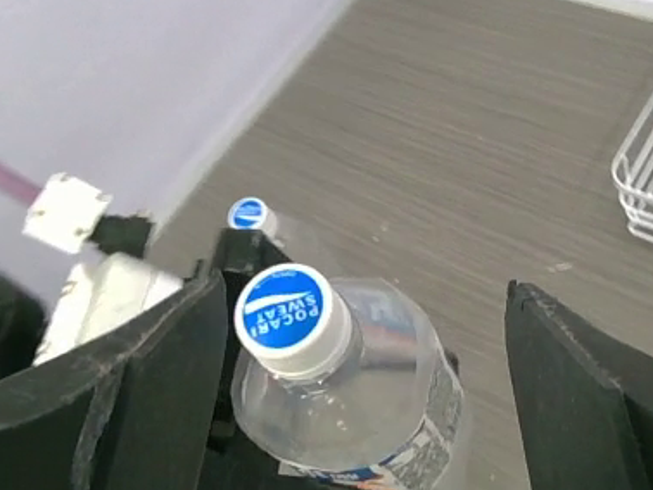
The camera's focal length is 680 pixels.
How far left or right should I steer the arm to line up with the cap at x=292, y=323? Just about 2.0 centimetres left.
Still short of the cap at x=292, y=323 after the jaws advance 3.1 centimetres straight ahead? no
